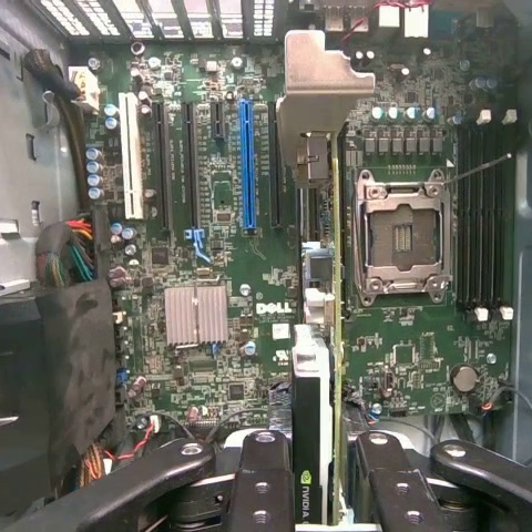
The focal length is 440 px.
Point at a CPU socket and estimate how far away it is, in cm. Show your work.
Pixel: (400, 218)
Edge pixels: (402, 183), (402, 293)
Span in pixels = 293 − 183 = 110 px
Actual span ≈ 8.3 cm
Distance = focal length × actual span ÷ span in pixels = 440 × 8.3 ÷ 110 = 33.2 cm
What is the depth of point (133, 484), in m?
0.084
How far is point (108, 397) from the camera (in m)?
0.288
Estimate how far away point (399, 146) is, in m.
0.323
